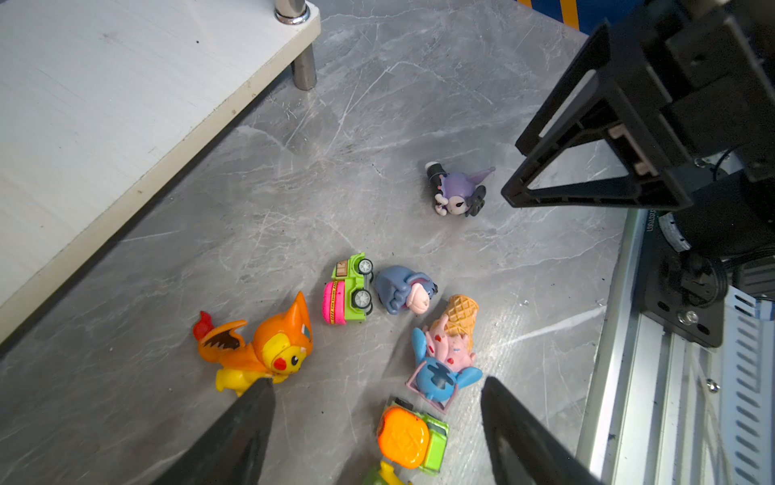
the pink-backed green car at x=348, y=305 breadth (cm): 3
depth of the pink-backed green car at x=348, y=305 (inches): 8
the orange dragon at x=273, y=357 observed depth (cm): 17
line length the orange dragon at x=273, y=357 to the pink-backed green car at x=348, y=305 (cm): 6
